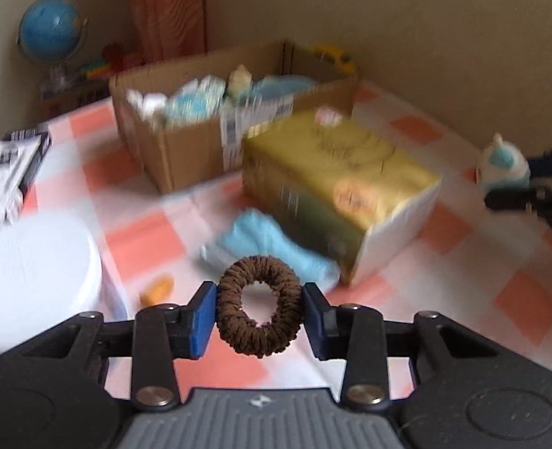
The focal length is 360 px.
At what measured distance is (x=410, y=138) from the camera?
385 mm

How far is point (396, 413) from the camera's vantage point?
55 millimetres

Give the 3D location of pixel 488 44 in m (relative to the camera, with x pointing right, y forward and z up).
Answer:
(0.248, 0.322, 0.201)

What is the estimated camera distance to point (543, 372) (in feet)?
0.180

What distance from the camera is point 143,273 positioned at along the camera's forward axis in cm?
24.8

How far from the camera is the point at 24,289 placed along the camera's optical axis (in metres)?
0.154

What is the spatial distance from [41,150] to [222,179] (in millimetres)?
217

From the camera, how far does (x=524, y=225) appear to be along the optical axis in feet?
0.963

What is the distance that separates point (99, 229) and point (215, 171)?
113mm

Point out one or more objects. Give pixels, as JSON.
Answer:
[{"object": "brown ribbed hair scrunchie", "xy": [260, 311]}]

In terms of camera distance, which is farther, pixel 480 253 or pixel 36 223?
pixel 480 253

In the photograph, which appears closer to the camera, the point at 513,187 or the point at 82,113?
the point at 513,187

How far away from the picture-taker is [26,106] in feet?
3.123

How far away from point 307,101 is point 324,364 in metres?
0.231

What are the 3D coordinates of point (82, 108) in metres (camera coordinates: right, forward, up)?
(-0.557, 0.889, 0.330)

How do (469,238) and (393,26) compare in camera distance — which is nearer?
(469,238)

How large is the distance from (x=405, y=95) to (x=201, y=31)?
616 mm

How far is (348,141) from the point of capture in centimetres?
26.7
